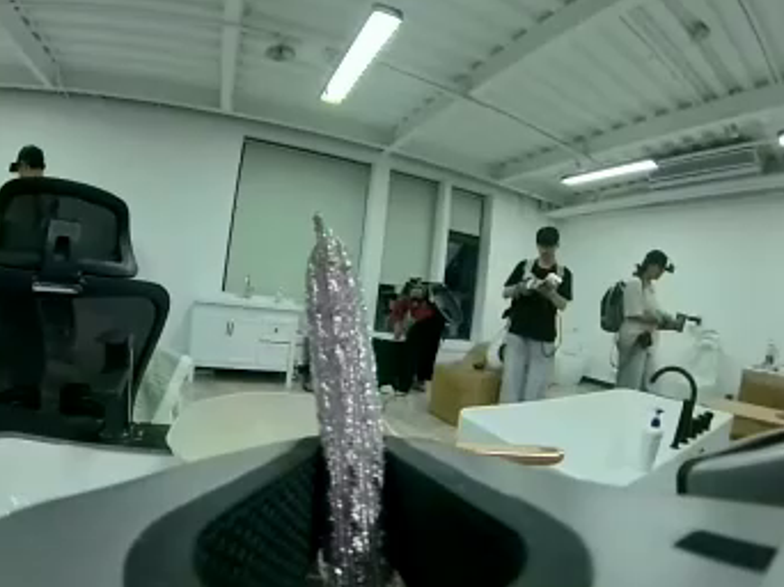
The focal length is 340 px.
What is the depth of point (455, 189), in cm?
458.8
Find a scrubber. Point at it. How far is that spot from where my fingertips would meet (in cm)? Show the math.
Where the fingertips would meet: pixel (371, 429), depth ≈ 11.0 cm
Scrubber: pixel (349, 452), depth ≈ 9.0 cm
Forward = object depth - fingertip depth = 9.0 - 11.0 = -2.0 cm
Right of the fingertips ≈ -0.8 cm
Down from the fingertips ≈ -0.2 cm
Total distance = √(forward² + right² + down²) = √((-2.0)² + (-0.8)² + (-0.2)²) = 2.2 cm
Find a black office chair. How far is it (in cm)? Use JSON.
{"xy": [44, 303], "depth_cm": 53.4}
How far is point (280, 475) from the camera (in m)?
0.077
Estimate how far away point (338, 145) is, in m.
3.985
